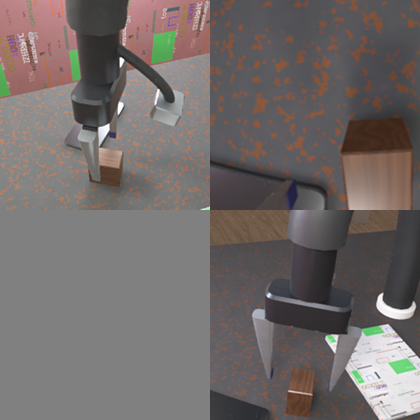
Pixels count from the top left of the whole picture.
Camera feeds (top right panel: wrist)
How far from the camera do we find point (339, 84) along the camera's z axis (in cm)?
17.7

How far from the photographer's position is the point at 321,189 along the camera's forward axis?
0.648 ft

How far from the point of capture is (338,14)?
0.164 meters

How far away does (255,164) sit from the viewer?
210 mm

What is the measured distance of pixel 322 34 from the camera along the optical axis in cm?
17.0
